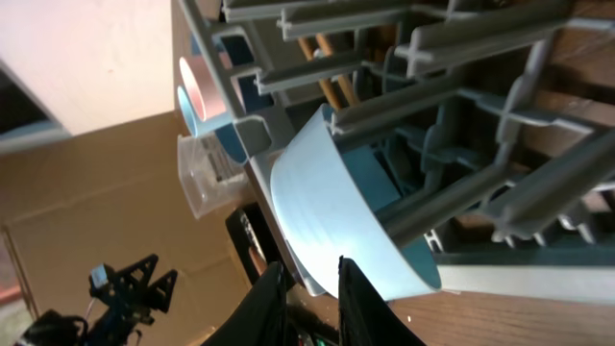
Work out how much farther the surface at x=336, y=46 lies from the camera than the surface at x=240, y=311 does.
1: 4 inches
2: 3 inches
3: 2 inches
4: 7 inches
4: 7 inches
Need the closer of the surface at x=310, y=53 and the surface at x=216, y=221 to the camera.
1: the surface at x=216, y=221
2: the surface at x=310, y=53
2: the surface at x=310, y=53
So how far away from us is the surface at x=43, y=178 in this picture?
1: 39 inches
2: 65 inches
1: 39 inches
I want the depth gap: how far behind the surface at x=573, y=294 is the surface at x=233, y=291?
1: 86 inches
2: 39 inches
2: 39 inches
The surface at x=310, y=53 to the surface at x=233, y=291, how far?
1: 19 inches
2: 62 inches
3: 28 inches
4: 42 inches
4: 42 inches
